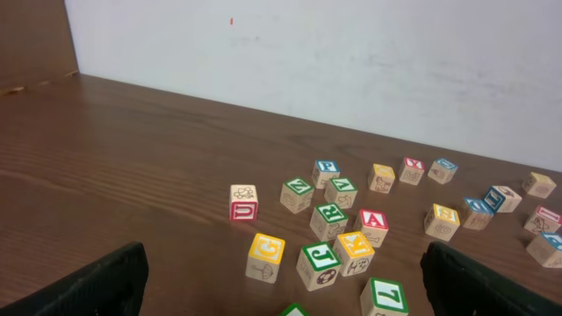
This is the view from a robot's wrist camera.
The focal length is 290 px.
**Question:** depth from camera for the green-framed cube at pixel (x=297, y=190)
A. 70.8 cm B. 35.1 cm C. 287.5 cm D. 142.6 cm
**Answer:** B. 35.1 cm

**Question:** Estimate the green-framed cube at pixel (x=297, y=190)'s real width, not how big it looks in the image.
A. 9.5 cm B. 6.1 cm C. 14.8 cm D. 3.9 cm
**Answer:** D. 3.9 cm

